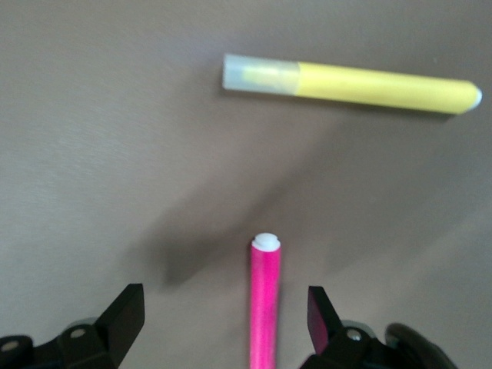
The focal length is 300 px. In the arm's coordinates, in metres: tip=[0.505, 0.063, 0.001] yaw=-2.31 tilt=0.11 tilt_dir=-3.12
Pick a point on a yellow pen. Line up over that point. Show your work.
Yellow pen: at (255, 74)
Where the gripper would land: (227, 285)
Error right in the picture ≈ 0.015 m
Error up in the picture ≈ 0.114 m
Picture right, in the arm's axes = (cos(yaw), sin(yaw)) = (cos(-2.31), sin(-2.31)) = (-0.674, -0.739)
Picture up, in the arm's axes = (-sin(yaw), cos(yaw)) = (0.739, -0.674)
Move = error right · picture right + error up · picture up = 0.015 · (-0.674, -0.739) + 0.114 · (0.739, -0.674) = (0.074, -0.088) m
Goal = tip + move = (0.505, 0.063) + (0.074, -0.088) = (0.579, -0.025) m
Distance to move = √(0.074² + (-0.088)²) = 0.115 m
Lined up before moving (within 0.02 m)? 0.115 ≥ 0.02, so no
